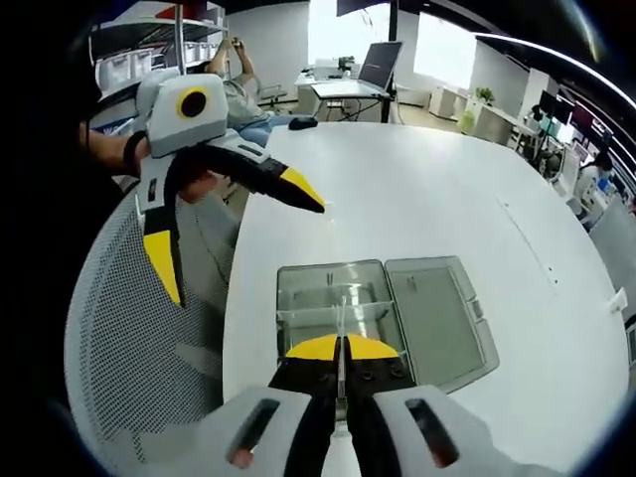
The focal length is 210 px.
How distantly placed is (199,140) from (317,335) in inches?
9.18

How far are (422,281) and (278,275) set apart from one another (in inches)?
6.69

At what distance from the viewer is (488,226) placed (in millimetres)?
348

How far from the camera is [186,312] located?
0.206 meters

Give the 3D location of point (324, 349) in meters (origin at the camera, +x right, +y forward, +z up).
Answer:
(-0.005, 0.088, -0.051)

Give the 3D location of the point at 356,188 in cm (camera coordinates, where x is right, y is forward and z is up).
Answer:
(4.2, 40.1, 10.2)

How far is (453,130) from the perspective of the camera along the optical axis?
3.051 m

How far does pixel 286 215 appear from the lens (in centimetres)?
34.8

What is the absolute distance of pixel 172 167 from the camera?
0.415 ft

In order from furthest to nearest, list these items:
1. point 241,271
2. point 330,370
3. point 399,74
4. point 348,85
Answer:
point 399,74, point 348,85, point 241,271, point 330,370

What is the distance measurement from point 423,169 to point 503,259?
0.957 feet

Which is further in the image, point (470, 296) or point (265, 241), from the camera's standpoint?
point (265, 241)

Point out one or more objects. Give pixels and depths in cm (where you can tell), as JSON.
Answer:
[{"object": "white table", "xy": [437, 190], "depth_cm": 41.4}, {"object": "mesh chair", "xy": [129, 338]}, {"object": "clear box", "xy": [328, 308]}]

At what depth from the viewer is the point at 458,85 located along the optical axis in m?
3.243

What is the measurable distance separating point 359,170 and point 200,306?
406 millimetres

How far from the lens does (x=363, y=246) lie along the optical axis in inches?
12.05

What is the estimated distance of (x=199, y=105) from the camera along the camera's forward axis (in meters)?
0.112

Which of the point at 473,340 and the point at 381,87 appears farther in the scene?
the point at 381,87
